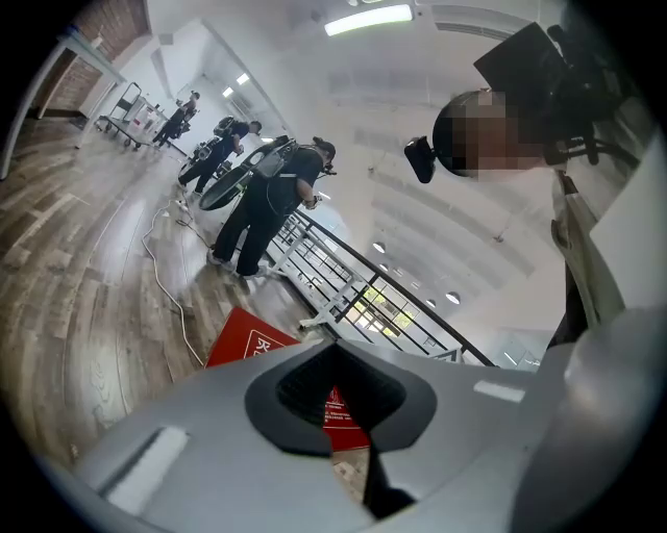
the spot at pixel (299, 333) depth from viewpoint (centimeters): 136
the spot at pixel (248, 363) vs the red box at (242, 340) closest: spot at pixel (248, 363)
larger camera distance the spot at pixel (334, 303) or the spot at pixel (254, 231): spot at pixel (334, 303)
